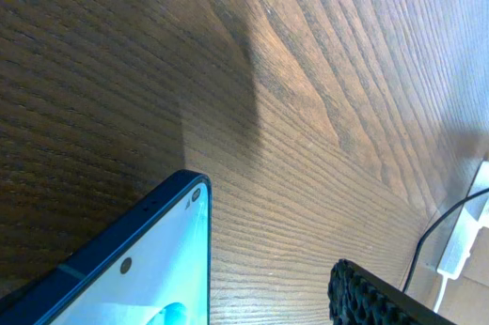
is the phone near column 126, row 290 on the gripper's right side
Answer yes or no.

no

